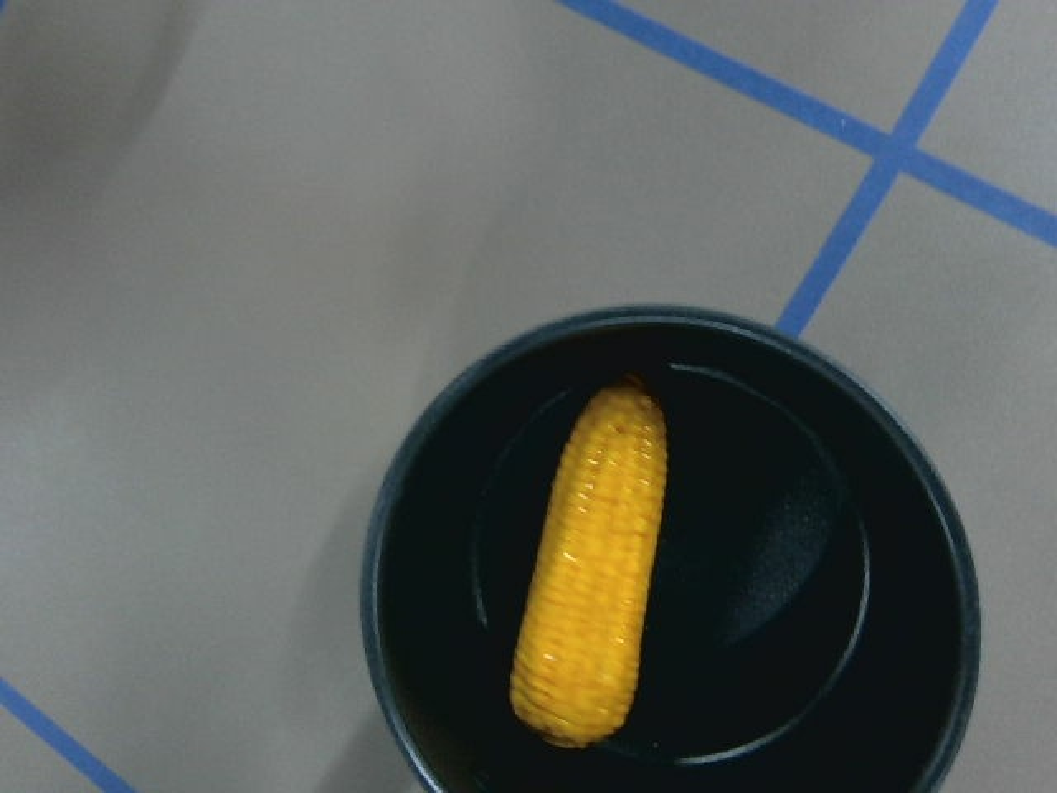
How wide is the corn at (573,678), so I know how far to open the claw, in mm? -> About 39 mm, judging by the image.
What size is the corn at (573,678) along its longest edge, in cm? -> Roughly 13.1 cm.
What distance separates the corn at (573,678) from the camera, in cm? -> 25.8 cm.
